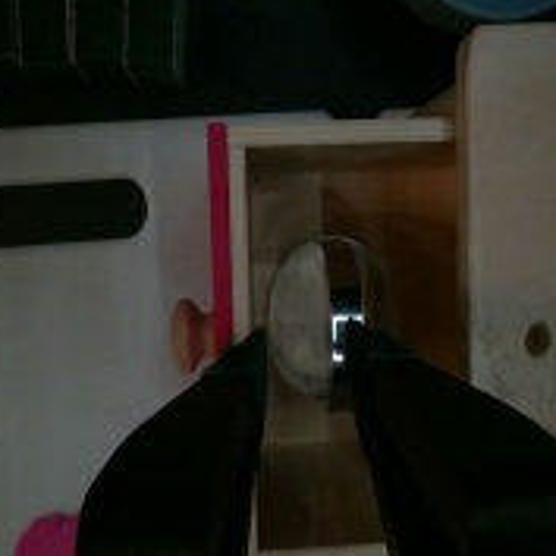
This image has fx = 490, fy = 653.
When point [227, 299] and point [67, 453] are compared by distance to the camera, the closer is point [227, 299].
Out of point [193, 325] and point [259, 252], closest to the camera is point [193, 325].
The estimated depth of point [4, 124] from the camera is twenty-five centimetres.
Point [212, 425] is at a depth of nine centimetres.
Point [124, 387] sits twenty-five centimetres from the camera.
